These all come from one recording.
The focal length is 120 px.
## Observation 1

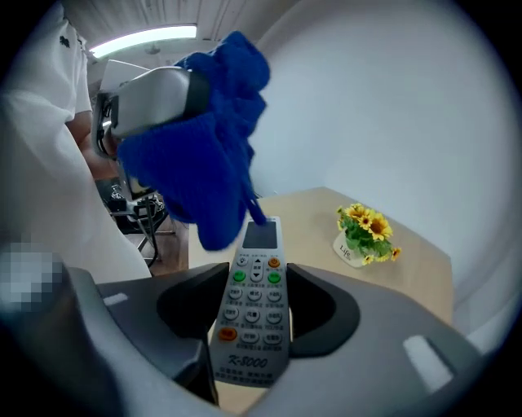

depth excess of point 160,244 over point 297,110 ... 26.9 centimetres
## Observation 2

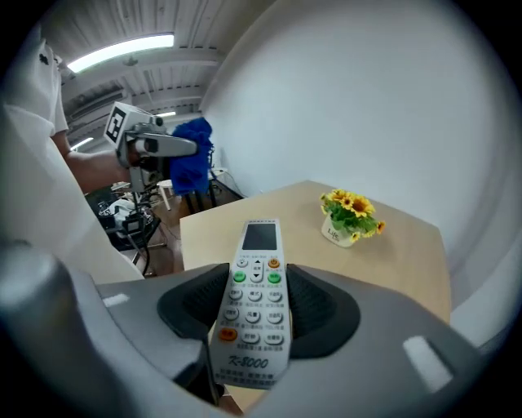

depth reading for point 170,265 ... 103.4 centimetres
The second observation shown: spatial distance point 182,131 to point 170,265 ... 140.8 centimetres
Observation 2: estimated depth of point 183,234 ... 43.3 centimetres
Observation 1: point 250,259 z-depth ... 10.7 centimetres
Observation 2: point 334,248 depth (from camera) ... 31.5 centimetres
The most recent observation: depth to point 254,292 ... 7.9 centimetres
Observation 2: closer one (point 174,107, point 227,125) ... point 227,125
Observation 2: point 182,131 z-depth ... 16.0 centimetres
